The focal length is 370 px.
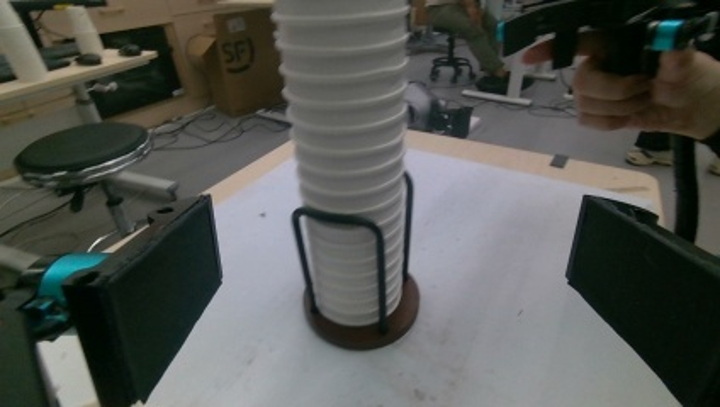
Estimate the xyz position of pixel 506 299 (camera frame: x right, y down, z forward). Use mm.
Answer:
(139, 91, 344)

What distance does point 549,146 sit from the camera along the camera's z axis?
2.08m

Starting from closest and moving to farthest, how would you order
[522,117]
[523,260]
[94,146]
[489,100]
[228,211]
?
[523,260], [228,211], [94,146], [522,117], [489,100]

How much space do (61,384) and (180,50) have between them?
104.74 inches

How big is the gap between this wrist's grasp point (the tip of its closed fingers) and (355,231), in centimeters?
14.3

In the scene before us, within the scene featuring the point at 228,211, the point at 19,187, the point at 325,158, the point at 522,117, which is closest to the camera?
the point at 325,158

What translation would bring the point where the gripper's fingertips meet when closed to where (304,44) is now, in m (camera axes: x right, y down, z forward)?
(-0.040, -0.091, 0.085)

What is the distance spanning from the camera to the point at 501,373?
281mm

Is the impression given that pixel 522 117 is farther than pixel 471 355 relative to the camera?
Yes

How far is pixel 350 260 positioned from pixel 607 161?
6.935 feet

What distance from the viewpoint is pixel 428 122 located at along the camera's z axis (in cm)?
205.8

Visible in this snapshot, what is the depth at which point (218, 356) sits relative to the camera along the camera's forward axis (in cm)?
30.5

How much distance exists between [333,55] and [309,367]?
23.4 cm

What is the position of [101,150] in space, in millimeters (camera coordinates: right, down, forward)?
(-677, -137, 960)

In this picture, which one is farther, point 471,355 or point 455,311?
point 455,311

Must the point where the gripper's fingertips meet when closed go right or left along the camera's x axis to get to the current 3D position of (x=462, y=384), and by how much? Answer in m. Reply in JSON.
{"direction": "right", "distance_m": 0.068}

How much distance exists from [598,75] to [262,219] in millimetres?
379

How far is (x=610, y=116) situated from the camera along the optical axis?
10.98 inches

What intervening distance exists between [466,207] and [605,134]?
221.2cm

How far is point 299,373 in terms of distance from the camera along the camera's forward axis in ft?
0.95

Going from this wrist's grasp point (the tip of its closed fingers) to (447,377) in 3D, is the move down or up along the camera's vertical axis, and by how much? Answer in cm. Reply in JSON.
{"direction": "down", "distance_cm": 12.8}

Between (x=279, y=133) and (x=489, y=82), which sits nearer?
(x=279, y=133)

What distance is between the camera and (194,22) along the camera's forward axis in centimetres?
248.5

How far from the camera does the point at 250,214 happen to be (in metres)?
0.48

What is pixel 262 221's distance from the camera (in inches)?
18.44

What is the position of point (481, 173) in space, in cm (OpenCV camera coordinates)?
(18.4, -4.2, 55.0)

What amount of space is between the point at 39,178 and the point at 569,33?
3.718 ft
